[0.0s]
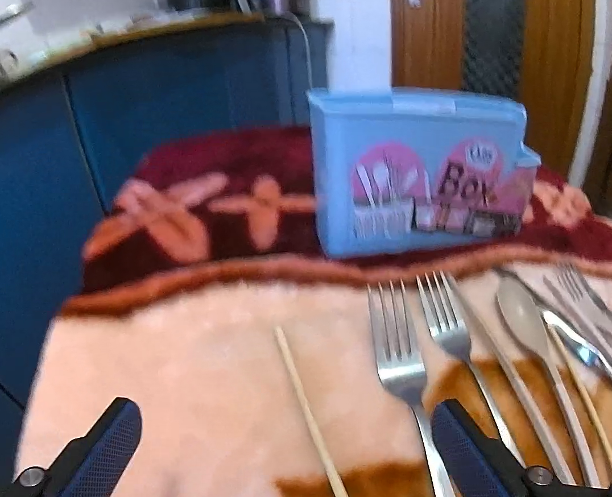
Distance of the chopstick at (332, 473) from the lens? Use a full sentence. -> From where the picture was taken, the chopstick at (332, 473) is about 12.5 centimeters away.
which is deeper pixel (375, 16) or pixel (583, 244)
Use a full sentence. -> Of the two, pixel (375, 16) and pixel (583, 244), the farther is pixel (375, 16).
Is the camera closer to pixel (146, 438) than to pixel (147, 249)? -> yes
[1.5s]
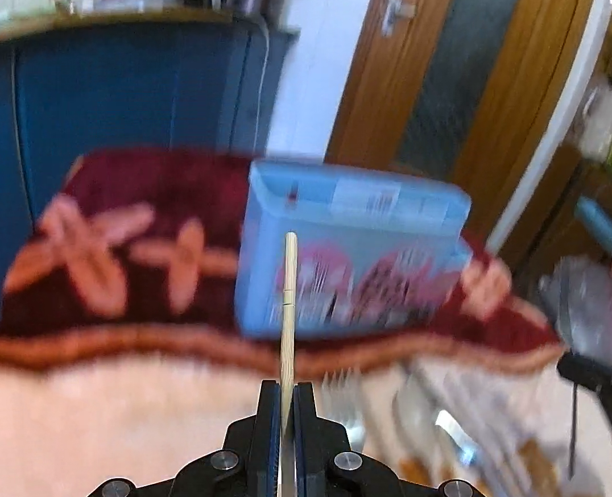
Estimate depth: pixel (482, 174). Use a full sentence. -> The distance from the camera to pixel (482, 174) is 140.2 centimeters.
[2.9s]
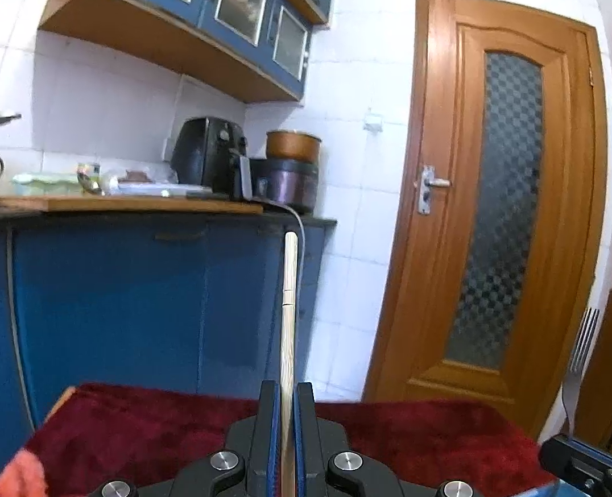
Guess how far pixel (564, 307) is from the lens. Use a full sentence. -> From the viewpoint of this photo, pixel (564, 307) is 110.9 centimeters away.
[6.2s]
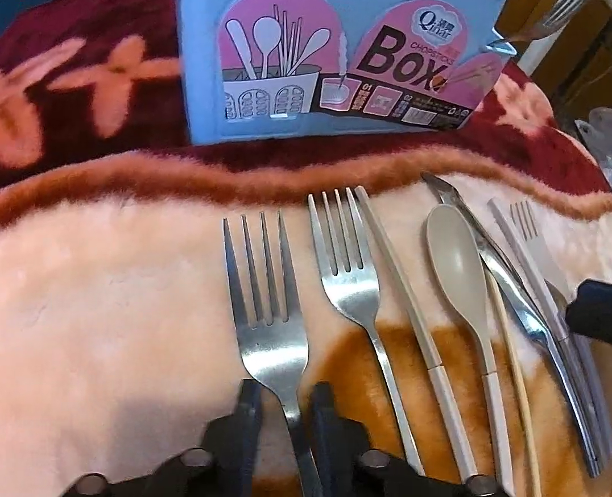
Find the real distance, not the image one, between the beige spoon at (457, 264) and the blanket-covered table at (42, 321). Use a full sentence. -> The 3D distance between the beige spoon at (457, 264) and the blanket-covered table at (42, 321) comes to 18.1 centimeters.
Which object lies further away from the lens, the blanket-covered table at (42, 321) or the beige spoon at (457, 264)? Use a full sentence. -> Ranking the blanket-covered table at (42, 321) and the beige spoon at (457, 264) by depth, the farther comes out as the beige spoon.
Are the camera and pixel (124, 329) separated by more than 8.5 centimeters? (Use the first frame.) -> yes
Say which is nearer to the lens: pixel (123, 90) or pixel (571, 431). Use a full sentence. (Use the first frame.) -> Pixel (123, 90) and pixel (571, 431) differ in depth, and the closer of them is pixel (571, 431).
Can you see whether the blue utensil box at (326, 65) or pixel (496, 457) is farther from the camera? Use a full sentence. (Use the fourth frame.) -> Between pixel (496, 457) and the blue utensil box at (326, 65), the one that lies farther from the camera is the blue utensil box at (326, 65).
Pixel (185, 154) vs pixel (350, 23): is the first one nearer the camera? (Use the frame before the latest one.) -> yes
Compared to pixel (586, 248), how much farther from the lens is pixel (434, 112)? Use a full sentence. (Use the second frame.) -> The camera's distance to pixel (434, 112) is greater than its distance to pixel (586, 248) by 69.8 centimeters.
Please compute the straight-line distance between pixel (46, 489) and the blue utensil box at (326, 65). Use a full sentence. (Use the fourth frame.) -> Pixel (46, 489) and the blue utensil box at (326, 65) sit about 21.1 centimeters from each other.
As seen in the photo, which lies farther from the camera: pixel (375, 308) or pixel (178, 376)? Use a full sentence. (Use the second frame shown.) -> Of pixel (375, 308) and pixel (178, 376), the one farther from the camera is pixel (375, 308).
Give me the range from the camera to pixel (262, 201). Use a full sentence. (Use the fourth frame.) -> The estimated depth of pixel (262, 201) from the camera is 15.3 centimeters.
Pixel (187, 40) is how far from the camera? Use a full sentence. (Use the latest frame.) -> Looking through the camera, pixel (187, 40) is about 12.1 centimeters away.
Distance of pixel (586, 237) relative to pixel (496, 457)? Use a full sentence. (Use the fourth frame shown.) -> Pixel (586, 237) lies at a distance from pixel (496, 457) of about 18.3 centimeters.
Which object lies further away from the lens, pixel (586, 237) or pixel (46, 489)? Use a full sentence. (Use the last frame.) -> Between pixel (586, 237) and pixel (46, 489), the greater distance from the camera belongs to pixel (586, 237).
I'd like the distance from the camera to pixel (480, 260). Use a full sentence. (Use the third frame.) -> Along the camera's viewing axis, pixel (480, 260) is 122.5 centimeters out.
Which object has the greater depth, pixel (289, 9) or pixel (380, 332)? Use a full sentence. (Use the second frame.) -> Of pixel (289, 9) and pixel (380, 332), the more remote from the camera is pixel (289, 9).
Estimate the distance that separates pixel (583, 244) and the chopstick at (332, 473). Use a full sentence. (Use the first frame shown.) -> The distance from pixel (583, 244) to the chopstick at (332, 473) is 31.0 centimeters.
